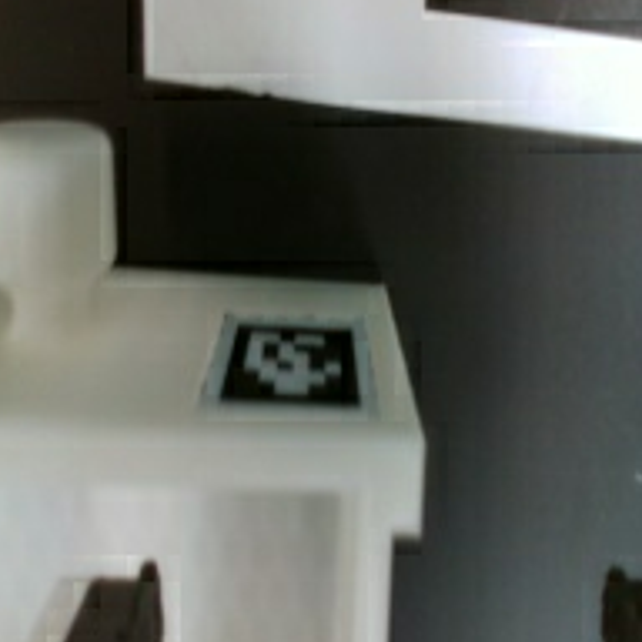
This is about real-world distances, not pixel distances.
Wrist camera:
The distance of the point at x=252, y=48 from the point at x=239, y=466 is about 5.2 cm.
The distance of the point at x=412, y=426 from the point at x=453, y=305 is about 4.4 cm.
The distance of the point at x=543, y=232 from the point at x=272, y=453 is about 6.9 cm.
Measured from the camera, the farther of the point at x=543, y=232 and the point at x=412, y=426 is the point at x=543, y=232.
